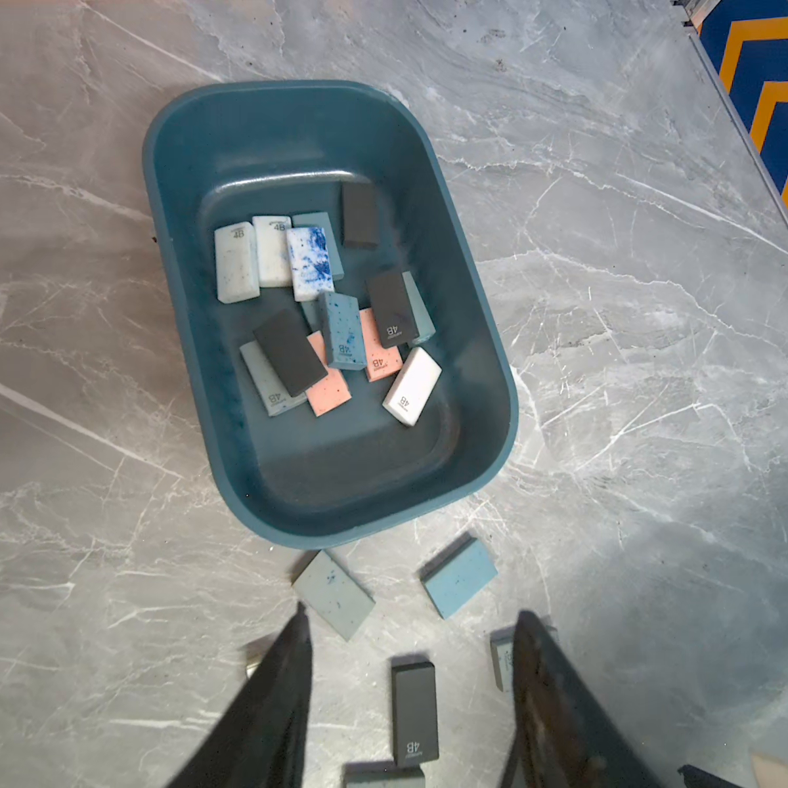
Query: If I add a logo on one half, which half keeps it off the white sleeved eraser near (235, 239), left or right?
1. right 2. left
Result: 1
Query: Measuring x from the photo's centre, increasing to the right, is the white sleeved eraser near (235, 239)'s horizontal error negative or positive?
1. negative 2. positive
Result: 1
